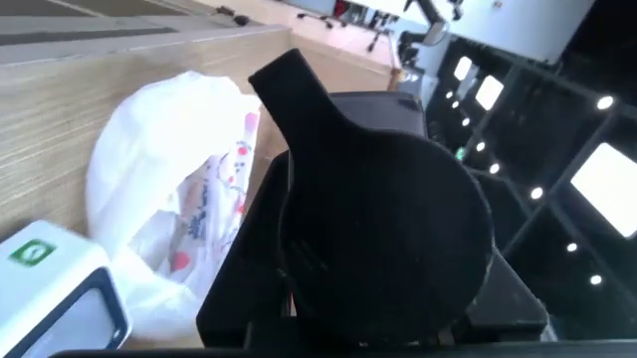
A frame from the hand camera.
> What distance separates the spot at pixel (199, 45) from the camera?
a: 12.6 cm b: 20.9 cm c: 34.4 cm d: 7.7 cm
c
> Estimate the distance that separates the spot at pixel (72, 335) and the spot at pixel (199, 45).
a: 15.3 cm b: 28.1 cm
b
> Which object, the spot at pixel (126, 98) or the spot at pixel (35, 129), has more distance to the camera?
a: the spot at pixel (35, 129) b: the spot at pixel (126, 98)
b
> I'd like to know the distance between the spot at pixel (63, 130) and the spot at pixel (126, 98).
a: 6.1 cm b: 2.8 cm c: 13.4 cm d: 29.5 cm
a
> the depth at the spot at pixel (194, 154)?
a: 26.2 cm b: 53.7 cm
a
> What's the z-distance of the spot at pixel (63, 130) from the camera?
a: 21.6 cm b: 11.3 cm c: 5.9 cm d: 41.1 cm
a
